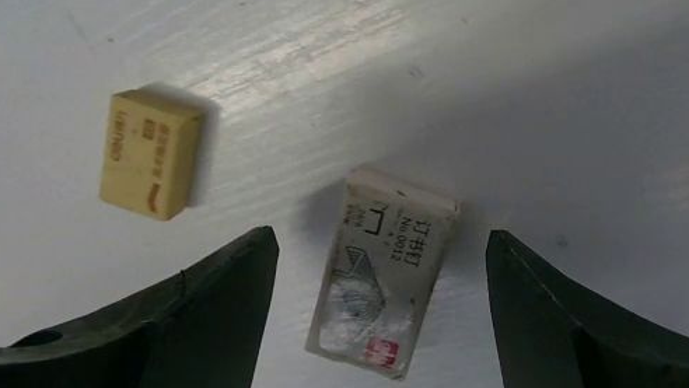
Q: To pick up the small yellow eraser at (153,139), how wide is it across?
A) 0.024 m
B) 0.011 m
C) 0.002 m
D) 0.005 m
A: A
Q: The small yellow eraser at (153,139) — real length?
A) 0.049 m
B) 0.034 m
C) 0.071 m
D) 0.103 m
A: B
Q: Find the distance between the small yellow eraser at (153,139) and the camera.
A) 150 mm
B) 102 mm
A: A
